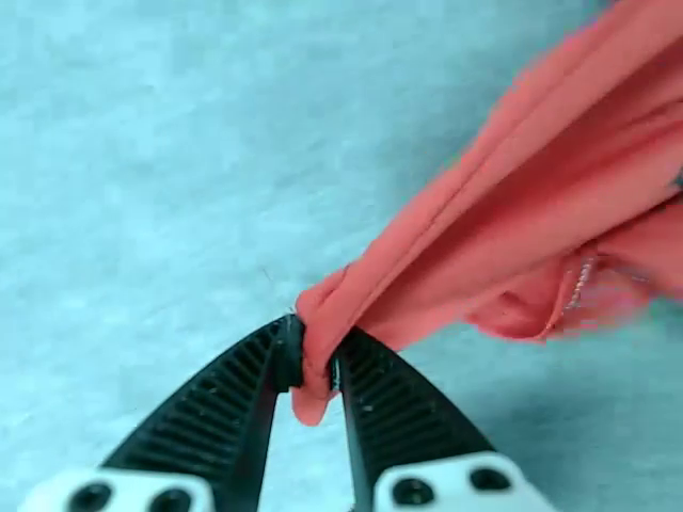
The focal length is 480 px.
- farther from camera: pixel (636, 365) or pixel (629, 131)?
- Pixel (636, 365) is more distant.
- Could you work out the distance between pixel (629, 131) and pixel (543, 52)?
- roughly 5.3 centimeters
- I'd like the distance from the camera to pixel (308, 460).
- Close to 22.9 centimeters.
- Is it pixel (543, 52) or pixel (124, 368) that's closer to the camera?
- pixel (543, 52)
